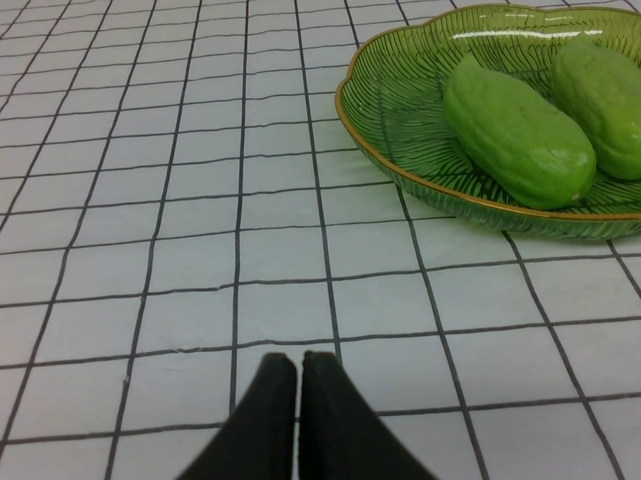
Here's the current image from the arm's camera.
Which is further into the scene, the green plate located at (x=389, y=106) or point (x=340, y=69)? Point (x=340, y=69).
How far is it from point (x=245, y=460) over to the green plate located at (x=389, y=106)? 36.9cm.
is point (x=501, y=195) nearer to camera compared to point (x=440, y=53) Yes.
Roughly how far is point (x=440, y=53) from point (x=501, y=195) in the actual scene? 15.2cm.
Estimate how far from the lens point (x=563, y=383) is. 26.9cm.
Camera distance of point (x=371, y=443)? 8.3cm.
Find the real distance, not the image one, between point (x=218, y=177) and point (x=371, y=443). 32.2cm.
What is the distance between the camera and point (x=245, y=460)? 7.6cm.
